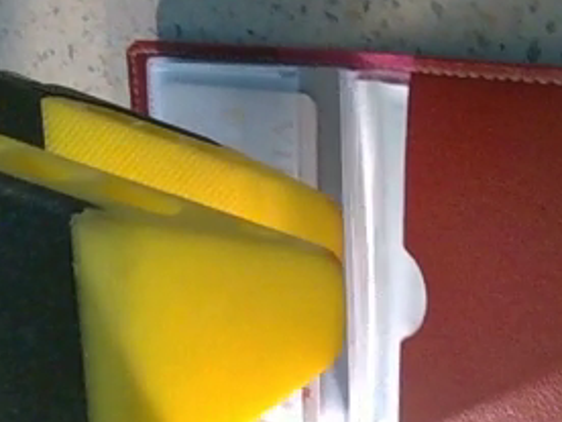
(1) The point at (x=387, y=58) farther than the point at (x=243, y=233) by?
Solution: 7.5 cm
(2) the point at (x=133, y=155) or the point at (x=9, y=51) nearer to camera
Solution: The point at (x=133, y=155)
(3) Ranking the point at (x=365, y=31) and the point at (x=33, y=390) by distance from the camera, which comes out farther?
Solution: The point at (x=365, y=31)
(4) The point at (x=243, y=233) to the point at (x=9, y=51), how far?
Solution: 23.0 cm
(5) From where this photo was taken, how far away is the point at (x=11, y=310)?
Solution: 8.3 cm
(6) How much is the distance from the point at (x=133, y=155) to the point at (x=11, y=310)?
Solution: 7.3 cm
